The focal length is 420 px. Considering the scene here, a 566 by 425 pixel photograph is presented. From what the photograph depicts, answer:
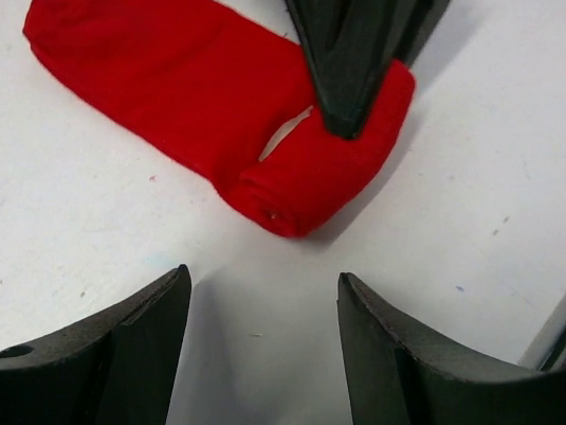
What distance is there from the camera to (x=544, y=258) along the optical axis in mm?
164

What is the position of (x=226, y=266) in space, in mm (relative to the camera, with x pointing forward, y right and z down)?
(165, -22, 22)

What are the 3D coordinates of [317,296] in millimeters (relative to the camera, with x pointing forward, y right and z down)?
(159, 13, 32)

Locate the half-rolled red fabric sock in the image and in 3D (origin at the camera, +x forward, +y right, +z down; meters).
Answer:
(175, 74), at (0.202, -0.052, -0.067)

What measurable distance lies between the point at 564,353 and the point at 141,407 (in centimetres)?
14.6

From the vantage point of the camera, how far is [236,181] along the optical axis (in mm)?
176

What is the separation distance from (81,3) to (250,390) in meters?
0.205

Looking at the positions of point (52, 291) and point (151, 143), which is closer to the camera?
point (52, 291)

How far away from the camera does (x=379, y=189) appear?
0.586ft

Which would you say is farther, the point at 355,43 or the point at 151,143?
the point at 151,143

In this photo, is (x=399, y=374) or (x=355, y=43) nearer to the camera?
(x=399, y=374)

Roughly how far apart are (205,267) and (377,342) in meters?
0.092

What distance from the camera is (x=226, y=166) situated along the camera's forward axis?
0.179 meters

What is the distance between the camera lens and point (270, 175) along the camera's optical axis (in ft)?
0.509

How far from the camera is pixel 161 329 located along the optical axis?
0.114 metres

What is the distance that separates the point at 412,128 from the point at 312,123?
0.051 metres

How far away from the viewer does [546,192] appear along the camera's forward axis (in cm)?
17.6

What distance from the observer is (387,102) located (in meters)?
0.167
